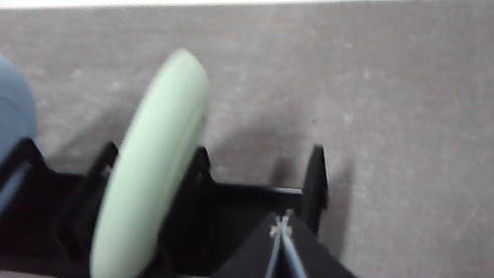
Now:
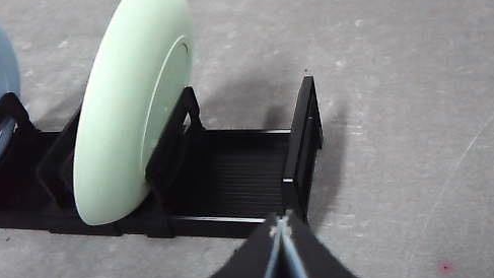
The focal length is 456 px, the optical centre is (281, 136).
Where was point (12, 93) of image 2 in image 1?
[29, 139]
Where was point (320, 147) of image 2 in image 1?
[325, 207]
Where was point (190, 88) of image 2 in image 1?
[203, 149]
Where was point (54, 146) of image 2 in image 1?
[71, 203]
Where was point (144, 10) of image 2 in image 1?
[167, 96]
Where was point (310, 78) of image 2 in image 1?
[320, 147]
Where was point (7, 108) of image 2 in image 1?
[22, 153]
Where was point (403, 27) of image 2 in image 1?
[410, 83]
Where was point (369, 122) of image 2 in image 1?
[374, 183]
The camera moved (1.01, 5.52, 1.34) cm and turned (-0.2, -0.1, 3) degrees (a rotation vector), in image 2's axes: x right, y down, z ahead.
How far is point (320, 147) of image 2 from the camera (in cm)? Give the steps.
Same point in image 1: (325, 207)
Lens distortion: small
Corrected for the turn = (325, 207) rotated by (0.2, 0.1, -3) degrees = (329, 203)
Parallax in y = 203 - 147 = 56 px
Pixels from centre = 203 - 136 = 67 px
Depth = (focal length * move down - pixels from centre * move ahead) / parallax = (456 * 5.52 - 67 * 1.34) / 56 = (2517.12 - 89.78) / 56 = 2427.34 / 56 = 43.3 cm
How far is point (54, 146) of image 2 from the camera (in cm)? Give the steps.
Same point in image 1: (71, 203)
Lens distortion: small
Corrected for the turn = (71, 203) rotated by (0.2, 0.1, -3) degrees = (76, 212)
Parallax in y = 212 - 146 = 66 px
Pixels from centre = 212 - 136 = 76 px
Depth = (focal length * move down - pixels from centre * move ahead) / parallax = (456 * 5.52 - 76 * 1.34) / 66 = (2517.12 - 101.84) / 66 = 2415.28 / 66 = 36.6 cm
